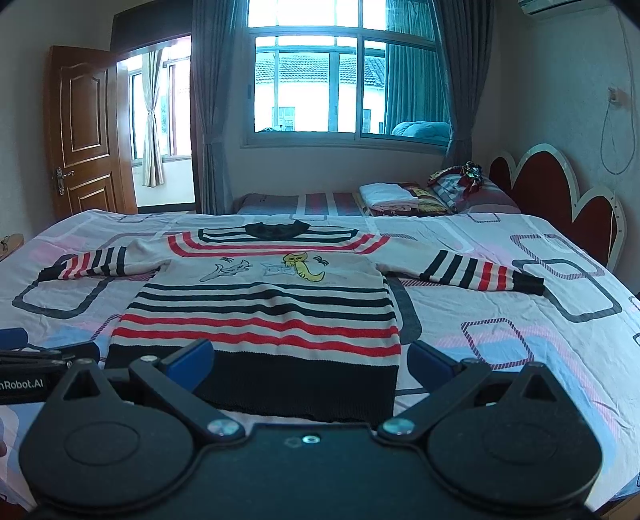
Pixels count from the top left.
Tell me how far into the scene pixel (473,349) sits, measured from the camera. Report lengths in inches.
14.9 in
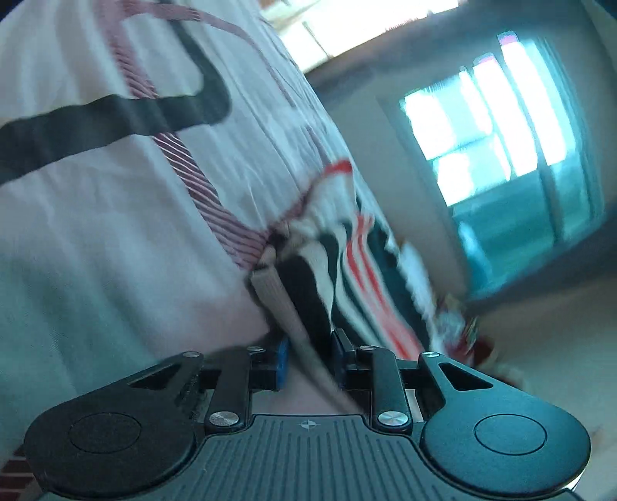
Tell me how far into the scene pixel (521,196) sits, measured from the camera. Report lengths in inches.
67.4 in
